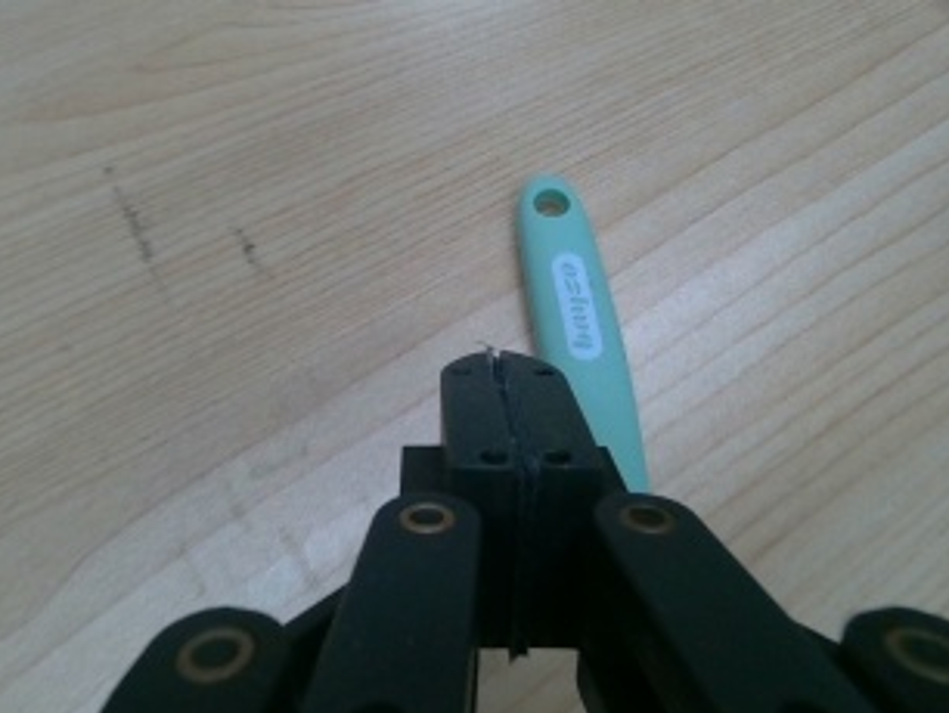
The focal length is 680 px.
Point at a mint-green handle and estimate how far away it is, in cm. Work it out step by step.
Pixel: (572, 308)
Edges: (541, 347), (619, 327)
Span in pixels = √((619 − 541)² + (347 − 327)²) = 81 px
Real span ≈ 1.7 cm
Distance from the camera = focal length × real span ÷ span in pixels = 680 × 1.7 ÷ 81 = 14.3 cm
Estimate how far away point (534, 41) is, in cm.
17.6
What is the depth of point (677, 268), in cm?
15.2
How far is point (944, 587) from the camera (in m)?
0.13
